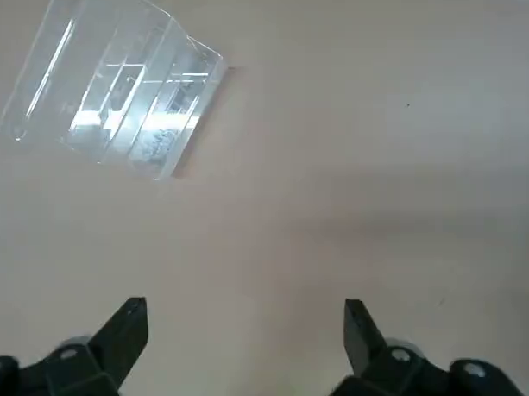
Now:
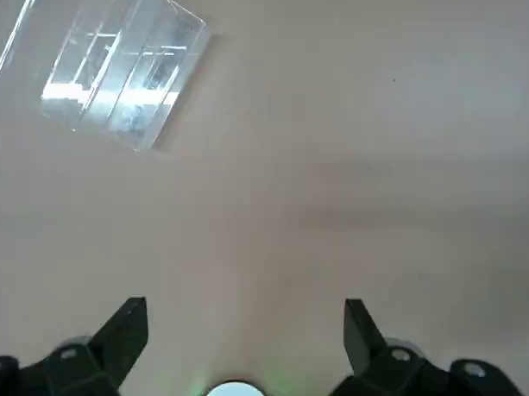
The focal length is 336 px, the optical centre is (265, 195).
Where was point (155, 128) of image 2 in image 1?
[174, 156]
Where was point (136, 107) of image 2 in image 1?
[157, 137]
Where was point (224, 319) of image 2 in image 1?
[242, 346]
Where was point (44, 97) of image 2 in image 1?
[70, 130]
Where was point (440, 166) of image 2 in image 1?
[457, 188]
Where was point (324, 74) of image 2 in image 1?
[337, 102]
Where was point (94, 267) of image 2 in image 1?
[114, 293]
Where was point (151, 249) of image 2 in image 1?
[169, 276]
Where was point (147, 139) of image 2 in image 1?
[167, 167]
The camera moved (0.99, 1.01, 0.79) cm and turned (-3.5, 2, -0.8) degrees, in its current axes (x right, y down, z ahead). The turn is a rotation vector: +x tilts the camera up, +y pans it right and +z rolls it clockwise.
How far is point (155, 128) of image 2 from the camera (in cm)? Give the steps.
In image 1: (174, 156)
Lens distortion: small
With the camera's turn undone = (174, 156) rotated by (3.5, -2, 0.8) degrees = (161, 133)
Shift in x = 161 − 155 = 6 px, too small to triangulate
Depth by eye ≈ 61.6 cm
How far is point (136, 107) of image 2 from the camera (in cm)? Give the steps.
In image 1: (157, 137)
Lens distortion: small
With the camera's turn undone = (157, 137) rotated by (3.5, -2, 0.8) degrees = (143, 113)
Shift in x = 143 − 136 = 7 px, too small to triangulate
Depth by eye ≈ 60.2 cm
